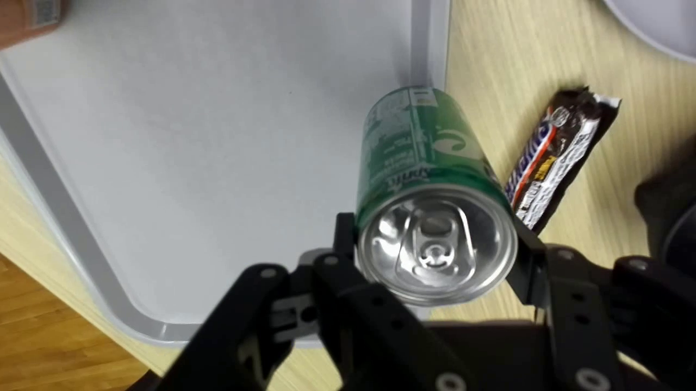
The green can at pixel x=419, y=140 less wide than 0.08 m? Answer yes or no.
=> Yes.
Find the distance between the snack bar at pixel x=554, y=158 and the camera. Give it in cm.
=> 25.3 cm.
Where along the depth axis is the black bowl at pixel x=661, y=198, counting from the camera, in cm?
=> 25.5 cm.
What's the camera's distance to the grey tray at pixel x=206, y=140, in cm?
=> 28.3 cm.
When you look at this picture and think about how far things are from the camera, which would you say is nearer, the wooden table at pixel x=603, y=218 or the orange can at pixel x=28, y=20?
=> The orange can.
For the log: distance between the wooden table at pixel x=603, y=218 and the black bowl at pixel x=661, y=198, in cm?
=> 5.6 cm.
